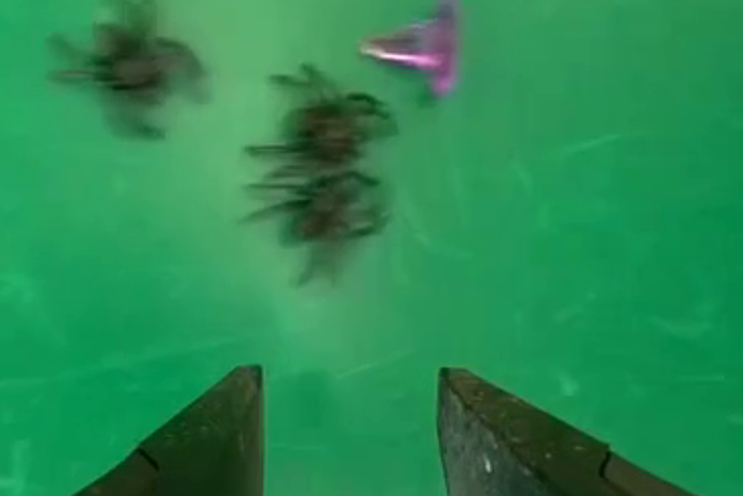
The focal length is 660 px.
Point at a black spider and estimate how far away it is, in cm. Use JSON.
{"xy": [331, 205], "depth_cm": 15.7}
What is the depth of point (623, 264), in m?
0.172
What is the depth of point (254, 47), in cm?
15.4
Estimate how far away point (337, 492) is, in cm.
15.6
